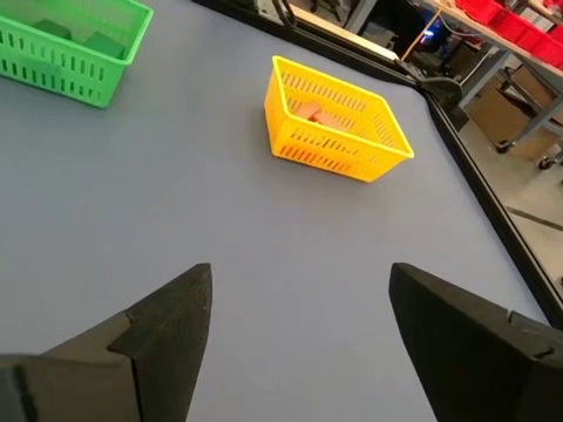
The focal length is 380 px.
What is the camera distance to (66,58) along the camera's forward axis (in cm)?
27.0

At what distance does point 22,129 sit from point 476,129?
12.508 feet

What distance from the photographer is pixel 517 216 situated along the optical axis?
8.782 feet

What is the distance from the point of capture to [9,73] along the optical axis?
0.281 meters

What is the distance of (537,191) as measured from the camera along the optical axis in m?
3.148

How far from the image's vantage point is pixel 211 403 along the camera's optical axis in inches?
8.17

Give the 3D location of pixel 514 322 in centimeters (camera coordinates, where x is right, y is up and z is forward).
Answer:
(4.2, -2.0, 7.0)

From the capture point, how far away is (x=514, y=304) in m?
0.407

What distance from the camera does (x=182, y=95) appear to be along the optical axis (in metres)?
0.380

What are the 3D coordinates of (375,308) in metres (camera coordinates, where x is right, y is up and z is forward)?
(0.076, -0.079, 0.311)

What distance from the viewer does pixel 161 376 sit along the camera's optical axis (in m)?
0.067

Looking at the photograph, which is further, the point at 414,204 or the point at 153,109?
the point at 414,204

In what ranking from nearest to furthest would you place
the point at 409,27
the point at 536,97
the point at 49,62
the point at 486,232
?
the point at 49,62
the point at 486,232
the point at 409,27
the point at 536,97

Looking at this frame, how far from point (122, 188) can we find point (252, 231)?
104mm

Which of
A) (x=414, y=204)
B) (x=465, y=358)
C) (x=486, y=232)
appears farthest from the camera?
(x=486, y=232)

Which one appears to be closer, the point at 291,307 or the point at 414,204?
the point at 291,307

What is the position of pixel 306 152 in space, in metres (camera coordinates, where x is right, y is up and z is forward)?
(0.024, 0.058, 0.381)

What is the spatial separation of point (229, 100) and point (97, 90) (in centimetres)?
15.0

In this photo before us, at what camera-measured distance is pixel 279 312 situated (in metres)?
0.267

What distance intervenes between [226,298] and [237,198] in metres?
0.096

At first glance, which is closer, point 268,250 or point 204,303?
point 204,303

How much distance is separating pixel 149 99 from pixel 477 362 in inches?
13.84

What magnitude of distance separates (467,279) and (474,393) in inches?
14.30
